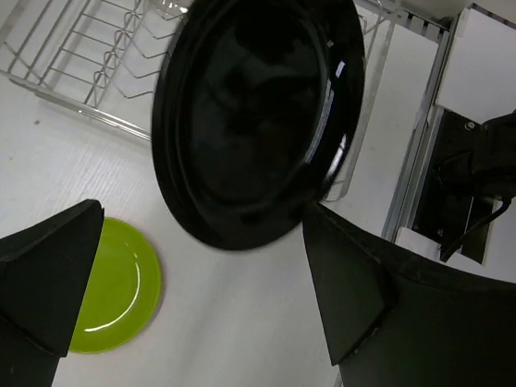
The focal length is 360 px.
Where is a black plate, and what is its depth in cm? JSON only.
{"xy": [260, 87], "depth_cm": 19.6}
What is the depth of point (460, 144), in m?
0.54
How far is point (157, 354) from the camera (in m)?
0.42
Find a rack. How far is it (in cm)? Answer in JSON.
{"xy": [81, 41], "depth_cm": 49.9}
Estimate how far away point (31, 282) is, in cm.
9.6
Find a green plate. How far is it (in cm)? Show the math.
Location: (120, 301)
Edge pixels: (106, 350), (139, 231)
Apparent span = √((139 - 106)² + (350 - 231)²) = 123 px
True span ≈ 13.7 cm
Distance from the camera = focal length × true span / apparent span = 360 × 13.7 / 123 = 40.1 cm
